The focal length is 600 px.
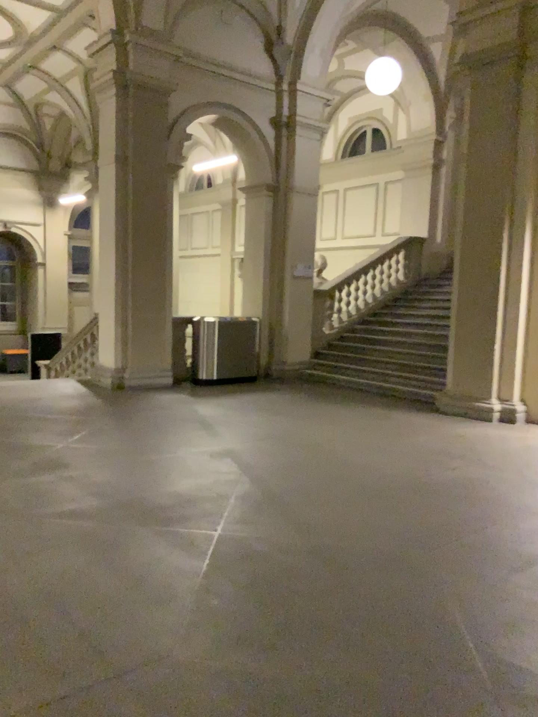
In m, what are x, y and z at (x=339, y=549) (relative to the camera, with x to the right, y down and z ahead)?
(0.39, 1.08, 3.25)

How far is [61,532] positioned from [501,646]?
7.48 ft

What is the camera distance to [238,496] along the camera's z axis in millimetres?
4035

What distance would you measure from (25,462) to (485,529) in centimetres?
331

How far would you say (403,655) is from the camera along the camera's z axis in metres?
2.29

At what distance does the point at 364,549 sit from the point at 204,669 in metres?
1.33

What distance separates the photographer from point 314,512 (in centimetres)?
378

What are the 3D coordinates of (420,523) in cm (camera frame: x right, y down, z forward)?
(93, 106, 365)

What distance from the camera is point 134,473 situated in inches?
174

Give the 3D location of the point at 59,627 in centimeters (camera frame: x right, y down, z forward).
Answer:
(-84, 111, 240)

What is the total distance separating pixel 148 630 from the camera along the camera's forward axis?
2398 mm

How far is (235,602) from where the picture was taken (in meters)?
2.64

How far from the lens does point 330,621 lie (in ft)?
8.22

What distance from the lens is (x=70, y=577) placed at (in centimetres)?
281

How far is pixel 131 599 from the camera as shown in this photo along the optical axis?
2.62 meters
